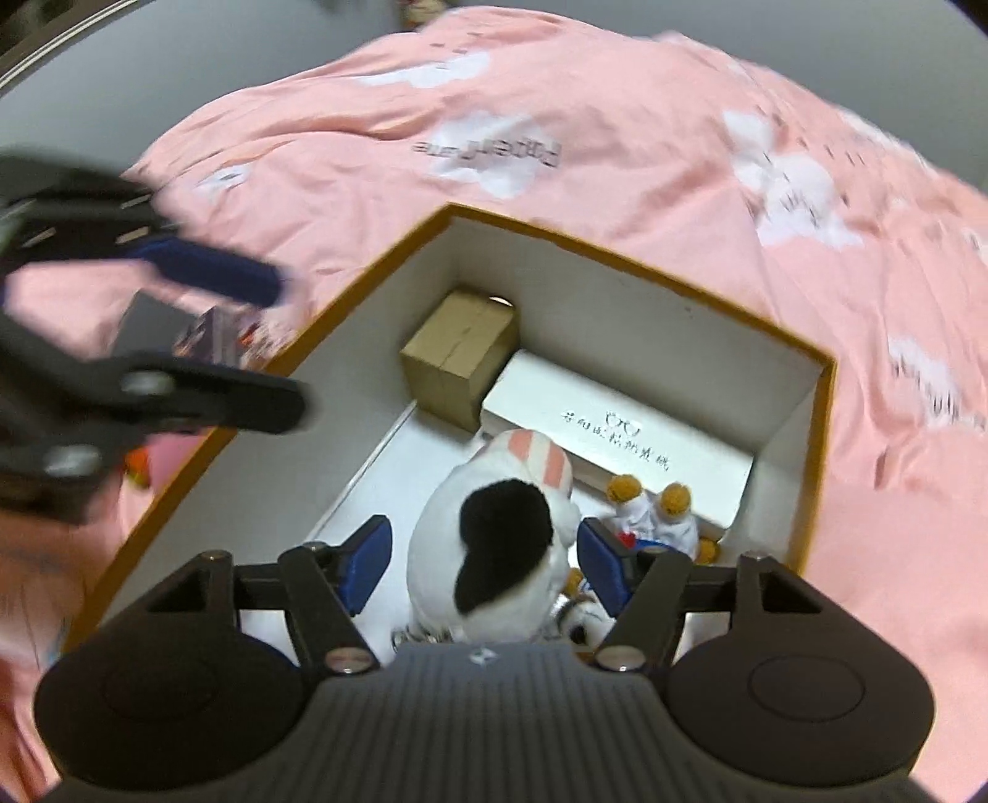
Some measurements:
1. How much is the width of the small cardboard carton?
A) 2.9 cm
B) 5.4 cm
B)
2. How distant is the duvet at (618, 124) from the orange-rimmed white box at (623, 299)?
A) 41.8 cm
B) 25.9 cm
B)
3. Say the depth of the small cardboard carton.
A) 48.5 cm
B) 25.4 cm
B)
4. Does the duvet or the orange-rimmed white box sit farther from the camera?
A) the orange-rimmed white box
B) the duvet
B)
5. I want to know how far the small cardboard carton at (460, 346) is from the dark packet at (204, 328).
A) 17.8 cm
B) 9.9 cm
A)
